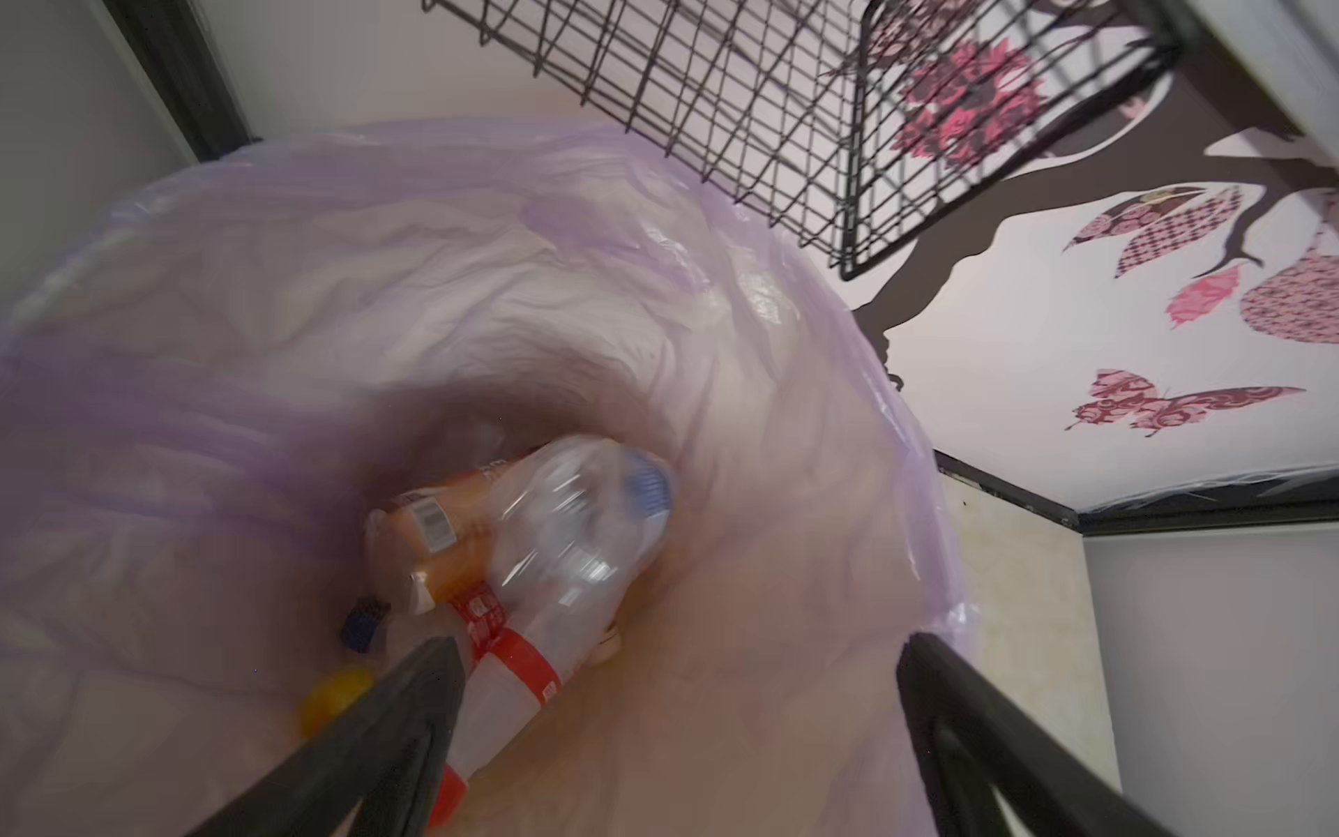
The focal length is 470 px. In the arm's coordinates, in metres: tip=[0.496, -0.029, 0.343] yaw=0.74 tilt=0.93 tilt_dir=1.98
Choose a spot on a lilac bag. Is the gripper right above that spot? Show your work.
Lilac bag: at (346, 315)
Where the gripper would land: (530, 631)
Offset right in the picture ≈ -0.093 m
Offset up in the picture ≈ 0.105 m
Picture right, in the arm's axes = (cos(yaw), sin(yaw)) = (cos(0.74), sin(0.74)) = (0.738, 0.674)
Picture up, in the arm's axes = (-sin(yaw), cos(yaw)) = (-0.674, 0.738)
Move = offset right * picture right + offset up * picture up = -0.093 * (0.738, 0.674) + 0.105 * (-0.674, 0.738) = (-0.139, 0.015) m
Goal = tip + move = (0.496, -0.029) + (-0.139, 0.015) = (0.357, -0.014) m
Length of the move = sqrt((-0.139)^2 + 0.015^2) = 0.140 m
Lined up (within 0.02 m)? 0.140 >= 0.02, so no
